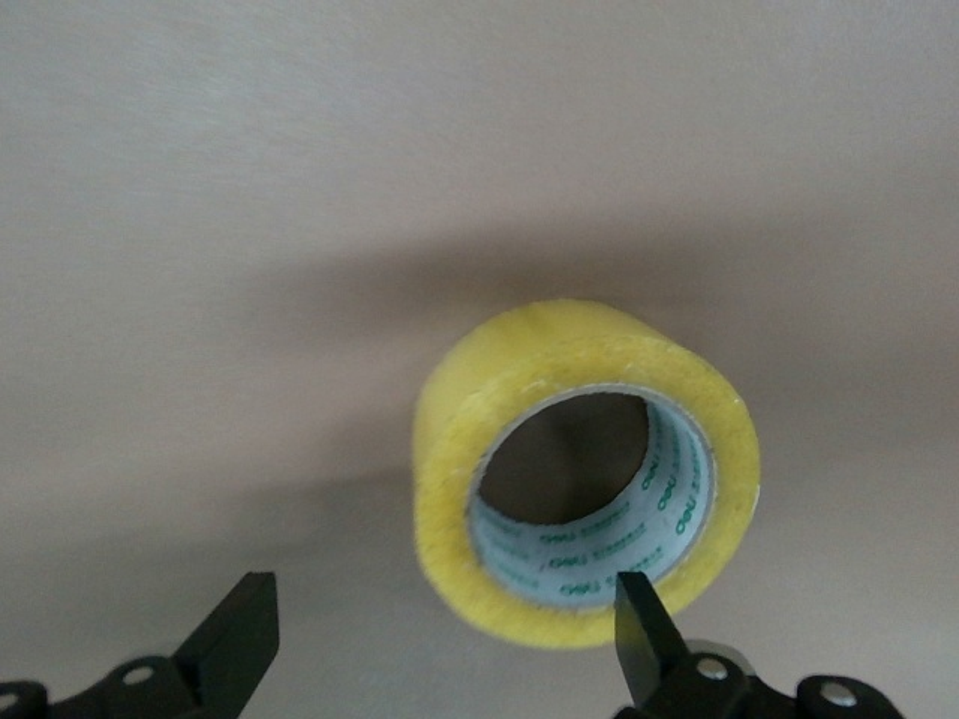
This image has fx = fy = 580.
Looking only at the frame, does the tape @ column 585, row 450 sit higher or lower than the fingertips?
higher
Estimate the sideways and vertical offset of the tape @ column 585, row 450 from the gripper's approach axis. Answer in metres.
right 0.050 m, up 0.023 m
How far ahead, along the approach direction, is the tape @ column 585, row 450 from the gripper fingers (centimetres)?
6.9 cm
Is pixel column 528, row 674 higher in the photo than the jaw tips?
no
